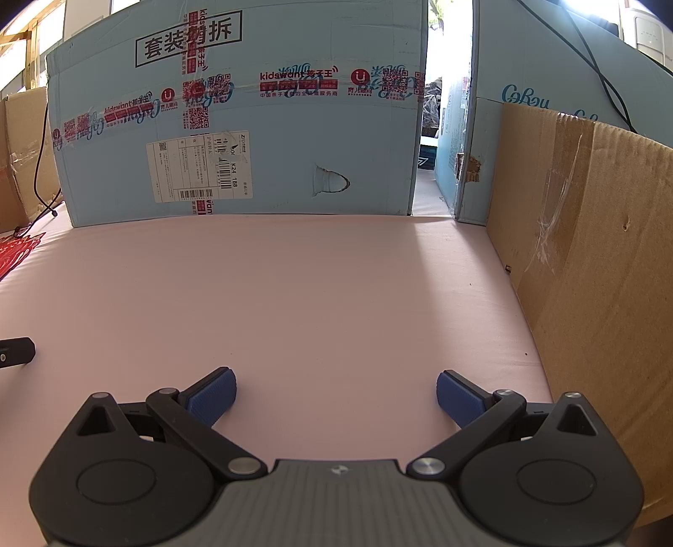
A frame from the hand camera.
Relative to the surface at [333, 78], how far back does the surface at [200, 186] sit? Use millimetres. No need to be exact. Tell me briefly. The range offset of the surface at [200, 186] beyond the surface at [333, 78] is 68 millimeters.
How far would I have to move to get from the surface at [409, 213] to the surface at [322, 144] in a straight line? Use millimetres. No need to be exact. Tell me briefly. Measured in 3D, the distance from the surface at [409, 213] to the surface at [322, 144] is 115 millimeters.
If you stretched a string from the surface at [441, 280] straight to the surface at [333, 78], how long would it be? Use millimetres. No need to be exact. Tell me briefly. A string stretched from the surface at [441, 280] to the surface at [333, 78] would measure 206 millimeters.
